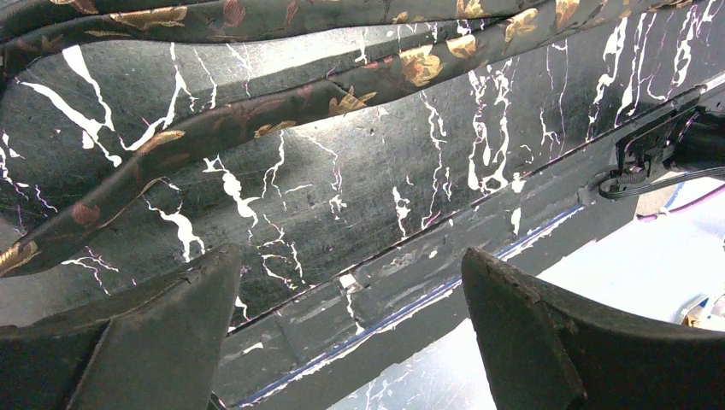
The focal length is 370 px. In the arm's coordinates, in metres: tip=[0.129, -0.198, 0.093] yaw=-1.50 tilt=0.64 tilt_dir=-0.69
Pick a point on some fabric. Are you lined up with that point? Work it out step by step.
Fabric: pixel (46, 26)
Where the gripper would land if lowered straight down: (288, 187)
Gap right in the picture: about -0.091 m
Gap up in the picture: about 0.084 m
Picture right, in the arm's axes = (cos(yaw), sin(yaw)) = (cos(-1.50), sin(-1.50)) = (0.071, -0.997)
Picture up, in the arm's axes = (-sin(yaw), cos(yaw)) = (0.997, 0.071)
Move = gap right * picture right + gap up * picture up = -0.091 * (0.071, -0.997) + 0.084 * (0.997, 0.071) = (0.077, 0.097) m
Target = tip + move = (0.129, -0.198) + (0.077, 0.097) = (0.206, -0.101) m
Length of the move = sqrt(0.077^2 + 0.097^2) = 0.124 m
Lined up (within 0.02 m)? 0.124 >= 0.02, so no
